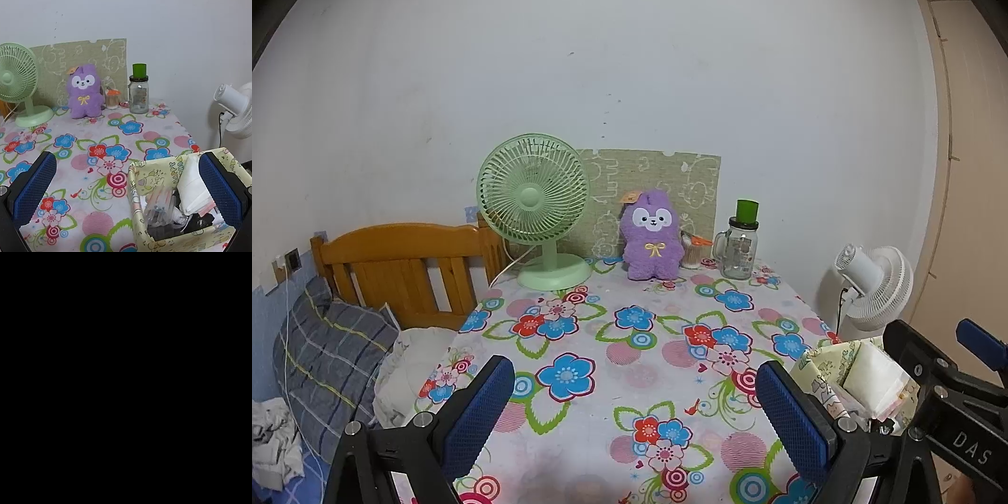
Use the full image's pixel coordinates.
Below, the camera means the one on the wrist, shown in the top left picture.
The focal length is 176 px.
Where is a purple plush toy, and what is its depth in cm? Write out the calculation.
Pixel: (85, 90)
Edge pixels: (68, 92), (100, 90)
Size in the image = √((100 - 68)² + (92 - 90)²) = 32 px
True size ≈ 12.6 cm
Depth = focal length × true size / size in the image = 176 × 12.6 / 32 = 69.3 cm
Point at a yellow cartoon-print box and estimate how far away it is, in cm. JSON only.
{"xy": [152, 251], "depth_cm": 14.1}
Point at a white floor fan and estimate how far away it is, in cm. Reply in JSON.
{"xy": [243, 108], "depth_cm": 67.0}
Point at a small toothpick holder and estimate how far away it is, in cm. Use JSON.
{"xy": [113, 99], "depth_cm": 70.8}
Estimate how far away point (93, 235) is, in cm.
23.7
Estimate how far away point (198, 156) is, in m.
0.29
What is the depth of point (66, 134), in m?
0.55
